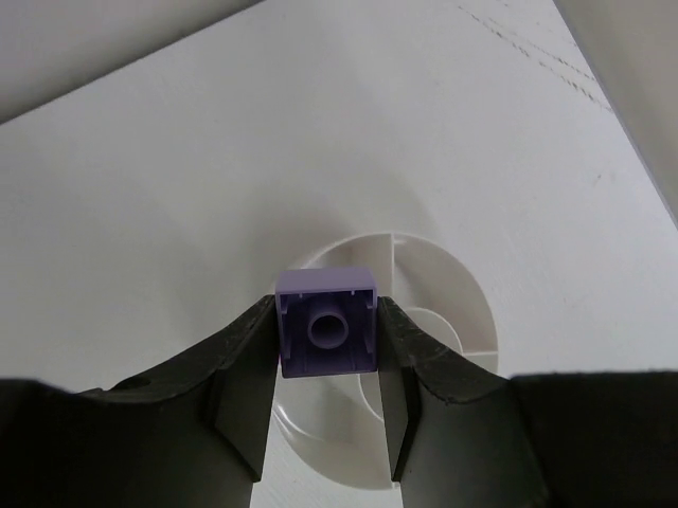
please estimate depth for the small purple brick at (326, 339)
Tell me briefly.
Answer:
About 0.13 metres from the camera.
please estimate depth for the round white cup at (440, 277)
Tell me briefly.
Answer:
About 0.28 metres from the camera.
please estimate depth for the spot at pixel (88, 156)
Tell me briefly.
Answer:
About 0.28 metres from the camera.
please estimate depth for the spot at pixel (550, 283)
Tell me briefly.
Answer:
About 0.39 metres from the camera.
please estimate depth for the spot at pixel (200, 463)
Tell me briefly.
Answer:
About 0.07 metres from the camera.
